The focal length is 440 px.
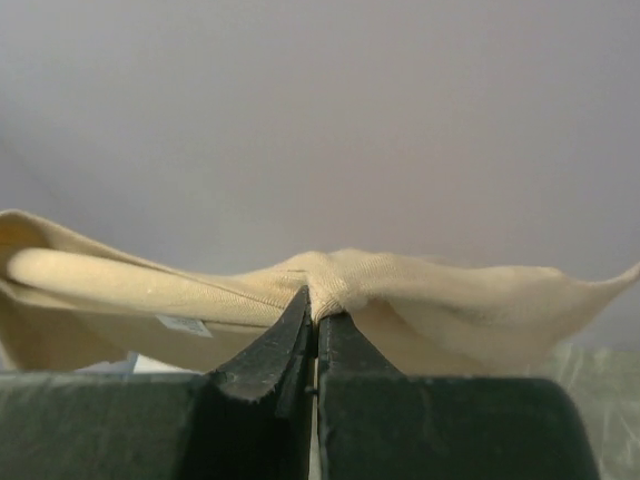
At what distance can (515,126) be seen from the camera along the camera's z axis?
17.94 inches

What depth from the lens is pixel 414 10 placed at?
409mm

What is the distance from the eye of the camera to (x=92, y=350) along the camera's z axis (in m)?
0.232

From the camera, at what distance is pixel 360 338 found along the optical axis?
0.318ft

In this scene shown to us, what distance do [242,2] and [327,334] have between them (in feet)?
1.505

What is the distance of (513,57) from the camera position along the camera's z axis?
1.340 ft

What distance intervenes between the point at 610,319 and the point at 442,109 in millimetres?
401

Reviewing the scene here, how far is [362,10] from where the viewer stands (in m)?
0.425

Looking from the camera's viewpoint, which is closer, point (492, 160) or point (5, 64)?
point (492, 160)

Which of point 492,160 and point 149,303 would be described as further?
point 492,160

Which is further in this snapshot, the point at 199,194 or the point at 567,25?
the point at 199,194

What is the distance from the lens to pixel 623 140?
0.427 metres

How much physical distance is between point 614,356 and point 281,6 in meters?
0.654

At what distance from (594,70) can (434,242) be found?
0.286 meters

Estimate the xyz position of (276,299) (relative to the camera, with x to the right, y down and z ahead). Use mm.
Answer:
(-16, 22, 164)

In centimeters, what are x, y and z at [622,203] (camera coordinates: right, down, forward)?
(34.0, -4.1, 47.5)

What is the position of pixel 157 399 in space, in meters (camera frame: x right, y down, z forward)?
(-0.012, 0.012, 0.033)

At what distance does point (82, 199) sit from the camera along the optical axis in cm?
82.9

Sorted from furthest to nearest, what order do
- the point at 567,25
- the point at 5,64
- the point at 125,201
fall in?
1. the point at 125,201
2. the point at 5,64
3. the point at 567,25

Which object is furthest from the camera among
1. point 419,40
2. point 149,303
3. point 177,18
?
point 177,18

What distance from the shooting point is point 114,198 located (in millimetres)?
793

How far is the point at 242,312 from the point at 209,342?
0.028 m

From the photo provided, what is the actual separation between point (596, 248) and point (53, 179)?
0.884m
